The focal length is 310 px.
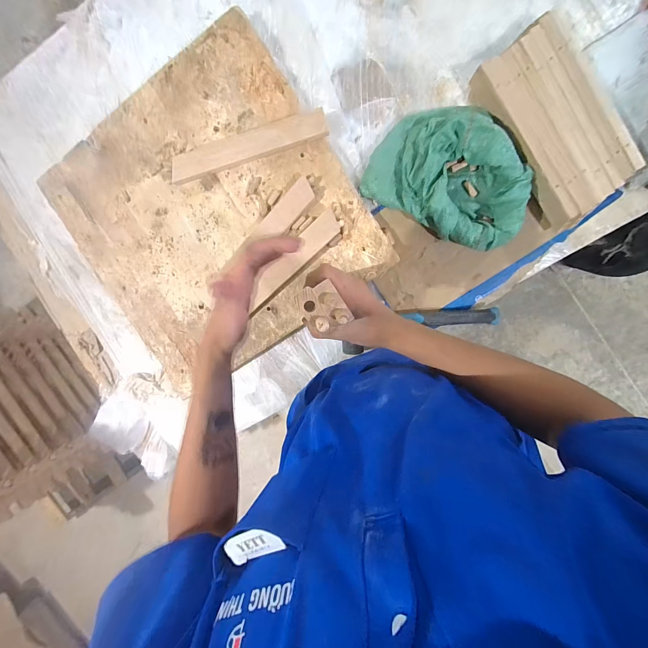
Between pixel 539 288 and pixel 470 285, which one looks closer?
pixel 470 285

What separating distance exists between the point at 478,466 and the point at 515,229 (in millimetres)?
496

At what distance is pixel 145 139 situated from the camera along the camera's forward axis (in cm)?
66.1

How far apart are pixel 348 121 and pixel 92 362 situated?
83.1 cm

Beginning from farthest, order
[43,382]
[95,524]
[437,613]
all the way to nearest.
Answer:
[95,524] > [43,382] > [437,613]

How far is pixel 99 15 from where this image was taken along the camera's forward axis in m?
0.68

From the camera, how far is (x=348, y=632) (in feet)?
0.55

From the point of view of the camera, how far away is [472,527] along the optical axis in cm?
18.6

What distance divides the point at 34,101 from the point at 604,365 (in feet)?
7.07

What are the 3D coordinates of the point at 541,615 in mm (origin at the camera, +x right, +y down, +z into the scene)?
(99, 133, 142)

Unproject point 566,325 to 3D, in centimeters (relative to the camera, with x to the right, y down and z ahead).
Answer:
(107.8, 0.8, 138.6)

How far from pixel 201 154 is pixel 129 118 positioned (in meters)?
0.17

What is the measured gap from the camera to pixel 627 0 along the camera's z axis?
0.59 meters

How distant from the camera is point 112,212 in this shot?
691mm

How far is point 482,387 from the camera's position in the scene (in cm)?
37.6

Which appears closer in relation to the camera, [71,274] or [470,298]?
[470,298]

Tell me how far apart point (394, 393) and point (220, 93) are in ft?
2.24

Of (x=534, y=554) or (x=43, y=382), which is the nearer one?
(x=534, y=554)

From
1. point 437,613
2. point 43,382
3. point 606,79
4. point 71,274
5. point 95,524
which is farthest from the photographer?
point 95,524

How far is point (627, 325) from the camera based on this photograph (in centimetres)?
137.2

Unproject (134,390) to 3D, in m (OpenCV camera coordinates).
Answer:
(-0.465, 0.163, 0.764)

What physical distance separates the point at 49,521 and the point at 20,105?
212.8 centimetres

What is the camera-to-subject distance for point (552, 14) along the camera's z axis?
556 millimetres
